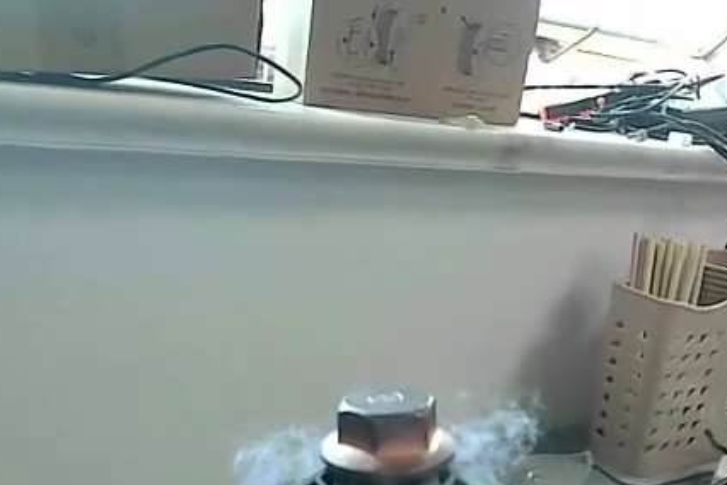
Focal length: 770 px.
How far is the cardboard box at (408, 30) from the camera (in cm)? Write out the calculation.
Actual size ≈ 19.4 cm
Edge pixels: (284, 26), (533, 35)
Size in the image = √((533 − 284)² + (35 − 26)²) = 249 px
Depth = focal length × actual size ÷ size in the image = 770 × 19.4 ÷ 249 = 60.0 cm
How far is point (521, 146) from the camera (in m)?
0.569
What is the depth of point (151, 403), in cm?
50.0
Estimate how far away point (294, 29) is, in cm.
53.5
